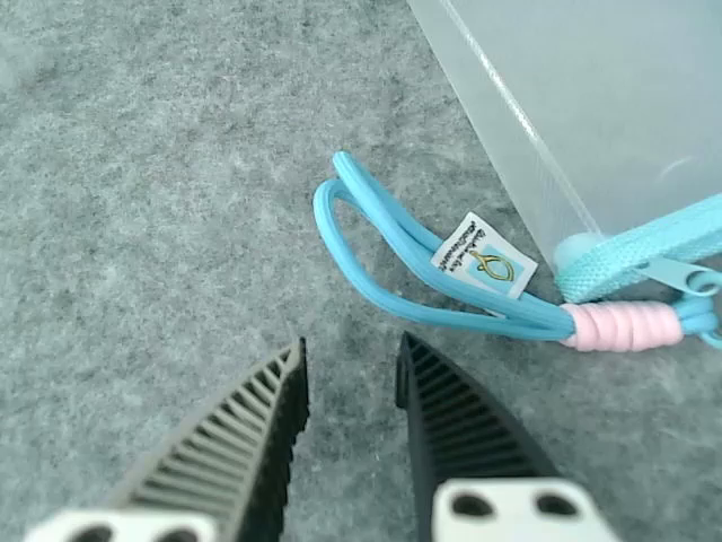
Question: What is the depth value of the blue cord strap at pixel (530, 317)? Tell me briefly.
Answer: I'd say 0.152 metres.

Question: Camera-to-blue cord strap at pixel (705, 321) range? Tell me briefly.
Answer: Around 0.148 metres.

